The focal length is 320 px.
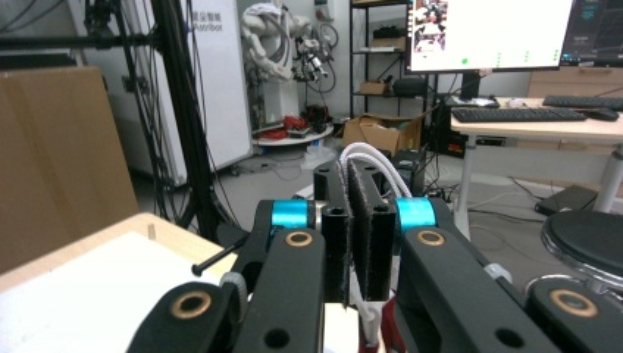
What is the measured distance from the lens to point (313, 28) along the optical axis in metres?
3.03

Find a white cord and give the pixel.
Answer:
[365, 158]

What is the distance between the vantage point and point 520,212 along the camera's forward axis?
1.82m

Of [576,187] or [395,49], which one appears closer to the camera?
[576,187]

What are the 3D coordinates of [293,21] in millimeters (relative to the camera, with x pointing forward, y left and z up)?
(2826, 162, 1372)

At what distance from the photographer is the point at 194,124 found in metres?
1.30

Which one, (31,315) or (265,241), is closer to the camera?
(265,241)

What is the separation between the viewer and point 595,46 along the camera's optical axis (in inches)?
48.99

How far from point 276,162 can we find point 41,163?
1.54 meters

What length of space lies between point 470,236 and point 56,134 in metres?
2.12

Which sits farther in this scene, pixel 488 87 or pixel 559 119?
pixel 488 87

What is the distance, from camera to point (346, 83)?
3.27 m

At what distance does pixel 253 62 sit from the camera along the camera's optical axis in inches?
103.93

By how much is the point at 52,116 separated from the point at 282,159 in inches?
62.05

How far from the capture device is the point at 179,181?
1.98 metres

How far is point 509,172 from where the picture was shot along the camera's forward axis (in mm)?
1579

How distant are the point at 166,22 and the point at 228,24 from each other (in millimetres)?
1139

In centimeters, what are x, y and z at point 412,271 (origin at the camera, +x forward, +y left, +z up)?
(6.6, -2.1, -2.0)
